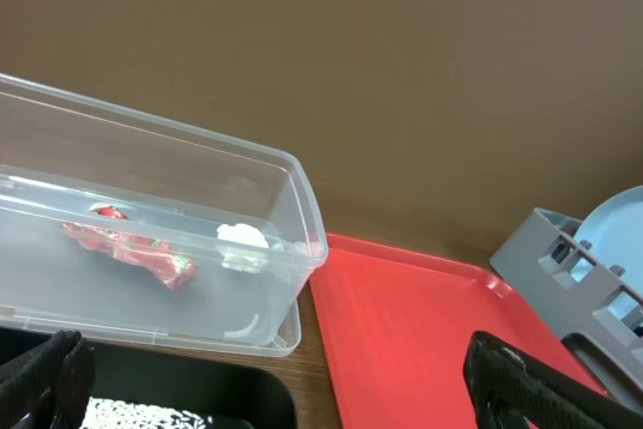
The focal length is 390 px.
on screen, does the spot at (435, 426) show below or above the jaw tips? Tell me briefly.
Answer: The spot at (435, 426) appears below the jaw tips in the shot.
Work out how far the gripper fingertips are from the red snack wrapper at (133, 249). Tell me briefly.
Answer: Close to 6.5 inches.
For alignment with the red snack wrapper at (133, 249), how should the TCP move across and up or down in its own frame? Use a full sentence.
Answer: Move the gripper 3.5 inches to the left and 2.0 inches down.
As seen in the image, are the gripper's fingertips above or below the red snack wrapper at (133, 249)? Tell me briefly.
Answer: In the image, the gripper's fingertips are below the red snack wrapper at (133, 249).
